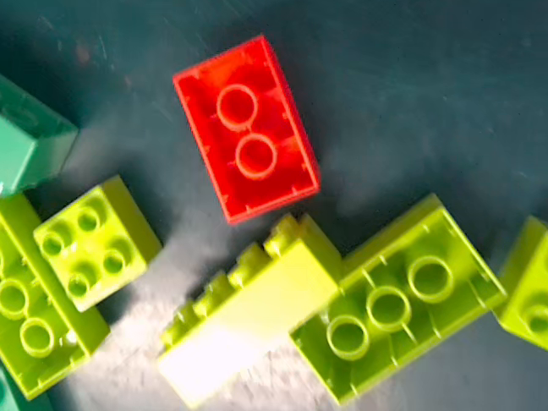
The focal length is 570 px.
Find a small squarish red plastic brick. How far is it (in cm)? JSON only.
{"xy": [235, 88], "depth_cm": 17.7}
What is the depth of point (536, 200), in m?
0.189
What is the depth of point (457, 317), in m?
0.177
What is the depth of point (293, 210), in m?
0.204
